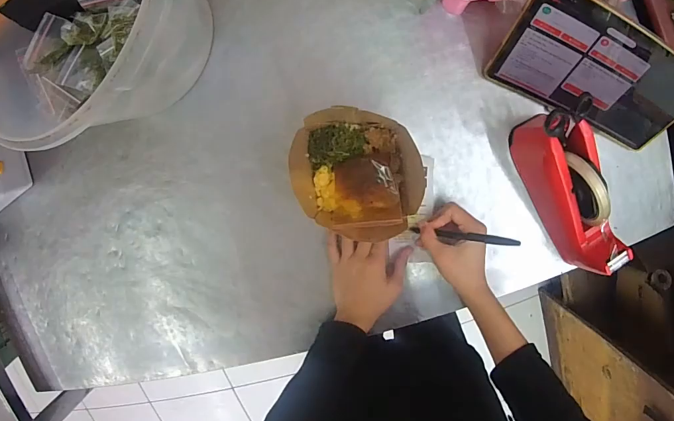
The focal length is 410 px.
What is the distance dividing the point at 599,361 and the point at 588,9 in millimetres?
941

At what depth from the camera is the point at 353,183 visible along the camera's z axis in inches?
17.19

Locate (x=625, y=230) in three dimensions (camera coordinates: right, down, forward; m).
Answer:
(0.413, 0.032, 0.480)

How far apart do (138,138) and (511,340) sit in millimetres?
516

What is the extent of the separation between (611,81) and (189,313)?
609 mm

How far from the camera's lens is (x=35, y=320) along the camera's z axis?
1.715 ft

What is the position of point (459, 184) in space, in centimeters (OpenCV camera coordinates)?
(14.8, -3.1, 47.7)

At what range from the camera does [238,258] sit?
50.5cm

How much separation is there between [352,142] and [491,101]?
0.616ft

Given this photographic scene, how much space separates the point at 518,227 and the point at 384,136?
0.213 metres

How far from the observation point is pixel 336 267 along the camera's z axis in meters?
0.486

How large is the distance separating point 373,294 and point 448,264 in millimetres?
91

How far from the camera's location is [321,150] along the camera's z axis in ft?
1.436

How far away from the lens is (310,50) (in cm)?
46.3

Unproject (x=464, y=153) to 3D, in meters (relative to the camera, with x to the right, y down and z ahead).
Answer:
(0.153, -0.069, 0.473)

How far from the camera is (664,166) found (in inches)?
17.97

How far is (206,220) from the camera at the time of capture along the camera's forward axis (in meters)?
0.499

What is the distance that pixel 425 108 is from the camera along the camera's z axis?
46.9 cm
